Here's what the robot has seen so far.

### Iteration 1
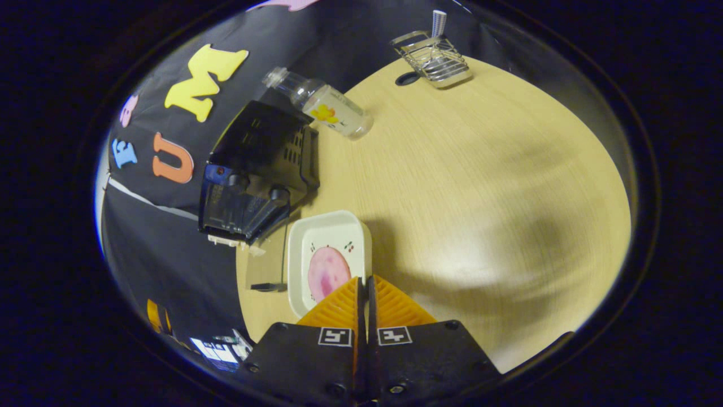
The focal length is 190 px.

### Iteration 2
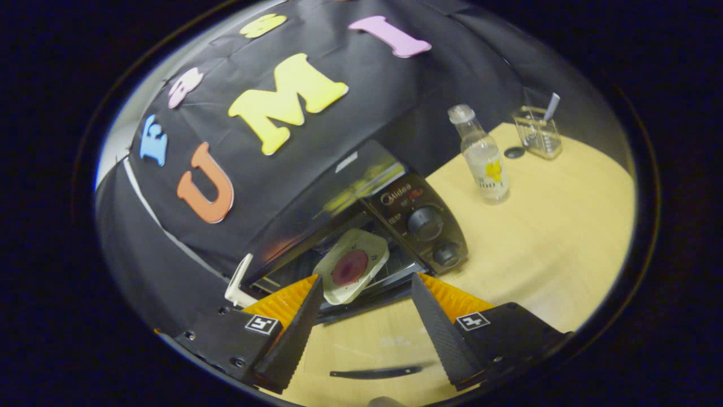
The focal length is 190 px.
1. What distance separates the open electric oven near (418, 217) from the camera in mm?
It's 164 millimetres away.
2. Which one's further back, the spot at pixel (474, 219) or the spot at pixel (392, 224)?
That would be the spot at pixel (474, 219).
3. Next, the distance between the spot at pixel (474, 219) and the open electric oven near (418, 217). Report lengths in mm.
I get 194 millimetres.
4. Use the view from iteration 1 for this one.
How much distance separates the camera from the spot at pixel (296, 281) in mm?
Maybe 210 millimetres.
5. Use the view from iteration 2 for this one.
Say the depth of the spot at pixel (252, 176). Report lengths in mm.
491 millimetres.
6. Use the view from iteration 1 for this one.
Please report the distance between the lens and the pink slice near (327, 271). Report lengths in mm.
I'd say 186 millimetres.
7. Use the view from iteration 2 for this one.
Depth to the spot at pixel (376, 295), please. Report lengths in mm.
Depth: 255 millimetres.
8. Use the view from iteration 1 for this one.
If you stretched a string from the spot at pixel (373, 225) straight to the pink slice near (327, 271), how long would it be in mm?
Estimated: 80 millimetres.
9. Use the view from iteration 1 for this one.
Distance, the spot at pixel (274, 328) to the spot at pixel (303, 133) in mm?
It comes to 377 millimetres.
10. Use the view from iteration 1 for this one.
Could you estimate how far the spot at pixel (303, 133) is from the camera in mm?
Around 339 millimetres.
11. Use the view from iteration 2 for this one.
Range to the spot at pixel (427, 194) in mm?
The spot at pixel (427, 194) sits about 160 millimetres away.
